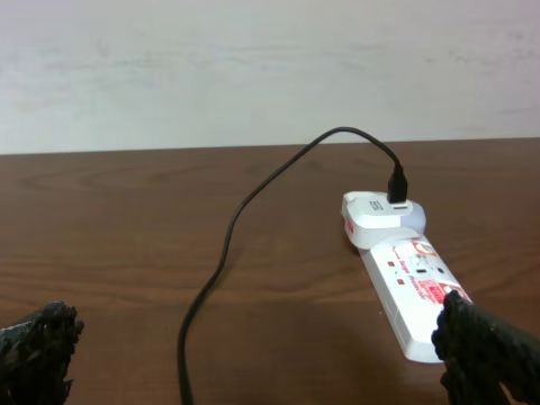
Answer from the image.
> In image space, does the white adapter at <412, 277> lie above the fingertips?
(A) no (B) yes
B
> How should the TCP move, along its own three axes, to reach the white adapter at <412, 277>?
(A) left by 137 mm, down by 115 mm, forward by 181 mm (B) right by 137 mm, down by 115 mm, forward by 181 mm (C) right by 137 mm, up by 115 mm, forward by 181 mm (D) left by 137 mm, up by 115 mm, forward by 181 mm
B
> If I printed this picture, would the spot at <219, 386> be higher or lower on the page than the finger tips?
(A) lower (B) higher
A
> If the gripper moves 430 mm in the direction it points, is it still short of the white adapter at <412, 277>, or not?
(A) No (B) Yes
A
